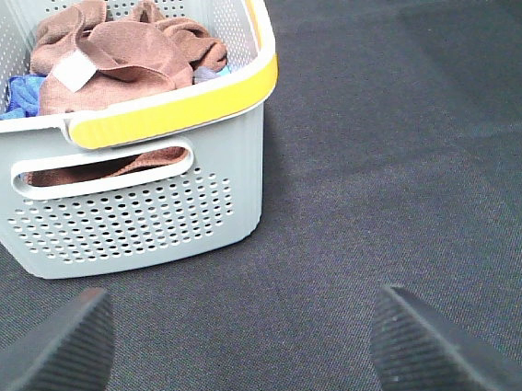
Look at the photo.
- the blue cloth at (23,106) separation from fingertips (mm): 441
